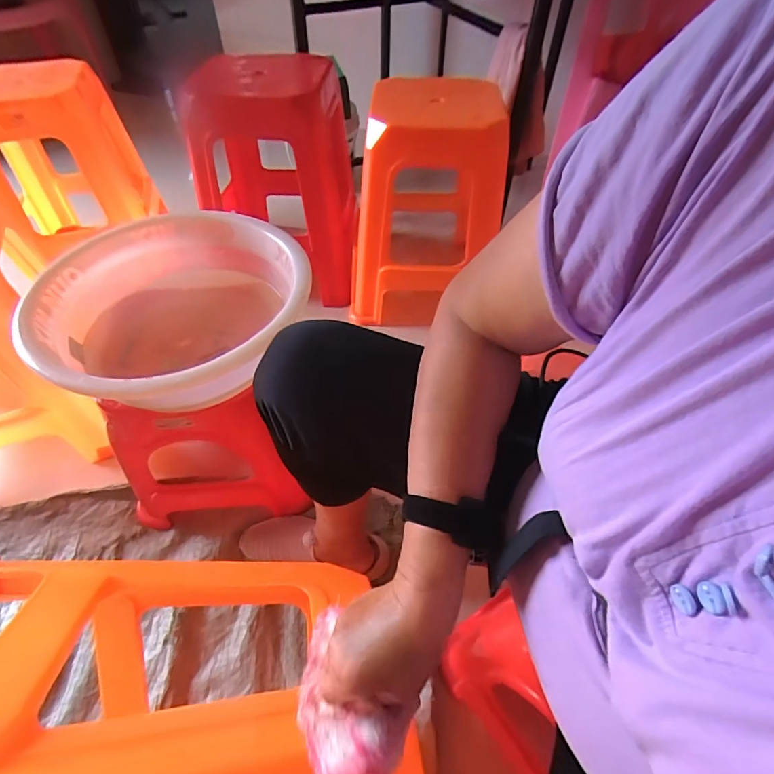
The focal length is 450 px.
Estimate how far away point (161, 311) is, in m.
0.601
